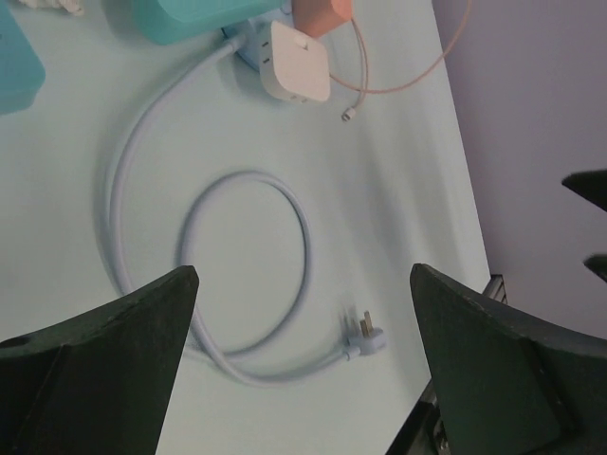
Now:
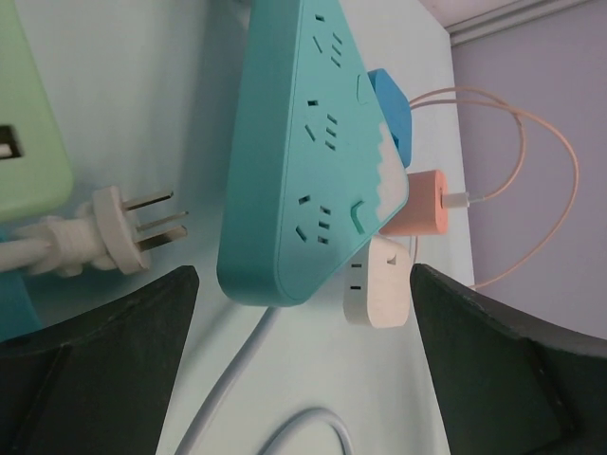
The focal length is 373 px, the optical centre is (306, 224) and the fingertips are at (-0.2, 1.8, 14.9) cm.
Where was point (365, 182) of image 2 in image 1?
out of view
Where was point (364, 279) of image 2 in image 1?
[270, 51]
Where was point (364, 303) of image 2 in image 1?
[272, 69]
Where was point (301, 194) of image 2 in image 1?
out of view
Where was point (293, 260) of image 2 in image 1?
out of view
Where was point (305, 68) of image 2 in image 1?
out of view
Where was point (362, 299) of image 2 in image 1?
[271, 65]
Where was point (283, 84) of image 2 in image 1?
out of view
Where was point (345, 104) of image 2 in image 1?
out of view
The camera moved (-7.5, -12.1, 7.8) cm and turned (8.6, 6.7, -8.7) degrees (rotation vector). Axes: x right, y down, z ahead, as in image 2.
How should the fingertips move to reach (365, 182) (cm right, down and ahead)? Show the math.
Same point in image 1: out of view, so can't triangulate
Depth by eye: about 17.8 cm
Right of the camera = (x - centre x) * depth / focal length = (365 - 306) * 17.8 / 373 = 2.8 cm
Down from the camera = (y - centre y) * depth / focal length = (182 - 224) * 17.8 / 373 = -2.0 cm
From the fingertips = (right, down, depth) - fingertips = (2.8, -2.0, 17.8) - (-0.2, 1.8, 14.9) = (3.0, -3.8, 2.9) cm
Between the fingers? no
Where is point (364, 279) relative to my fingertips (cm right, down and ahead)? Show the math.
Same point in image 1: (270, 51)
Lens distortion: small
Corrected for the turn = (270, 51) rotated by (-8.6, -6.7, 8.7) degrees = (250, 107)
Disparity in y = 107 - 279 = -172 px
Pixels from centre = 107 - 224 = -117 px
Depth = (focal length * move down - pixels from centre * move ahead) / disparity = (373 * (-12.1) - (-117) * 7.8) / (-172) = (-4513.3 - (-912.6)) / (-172) = -3600.7 / (-172) = 20.9 cm
Right of the camera = (x - centre x) * depth / focal length = (364 - 306) * 20.9 / 373 = 3.2 cm
Down from the camera = (y - centre y) * depth / focal length = (279 - 224) * 20.9 / 373 = 3.1 cm
From the fingertips = (right, down, depth) - fingertips = (3.2, 3.1, 20.9) - (-0.2, 1.8, 14.9) = (3.4, 1.3, 6.0) cm
Between the fingers? no
